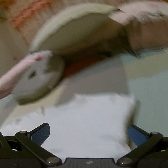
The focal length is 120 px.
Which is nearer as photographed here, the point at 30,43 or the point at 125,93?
the point at 125,93

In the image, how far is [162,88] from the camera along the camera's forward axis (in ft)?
0.769

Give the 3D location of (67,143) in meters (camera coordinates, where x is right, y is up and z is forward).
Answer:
(-0.034, -0.116, 0.218)

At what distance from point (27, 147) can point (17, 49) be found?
303.0cm

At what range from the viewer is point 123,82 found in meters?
0.328

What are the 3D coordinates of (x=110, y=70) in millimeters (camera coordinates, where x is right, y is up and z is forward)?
(95, 50, 428)

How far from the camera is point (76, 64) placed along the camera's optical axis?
2.206 ft

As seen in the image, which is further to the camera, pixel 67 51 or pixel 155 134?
pixel 67 51

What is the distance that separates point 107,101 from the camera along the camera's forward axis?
0.275m

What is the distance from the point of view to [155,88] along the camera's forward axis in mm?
245

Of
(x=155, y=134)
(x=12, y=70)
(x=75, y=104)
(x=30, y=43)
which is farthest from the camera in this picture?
(x=30, y=43)

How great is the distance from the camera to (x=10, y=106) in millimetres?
682

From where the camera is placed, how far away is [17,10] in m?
2.059

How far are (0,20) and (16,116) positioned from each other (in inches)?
114.61

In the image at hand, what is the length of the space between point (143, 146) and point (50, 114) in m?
0.331

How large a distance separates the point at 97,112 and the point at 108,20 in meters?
0.500

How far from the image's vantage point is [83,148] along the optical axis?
19.0 cm
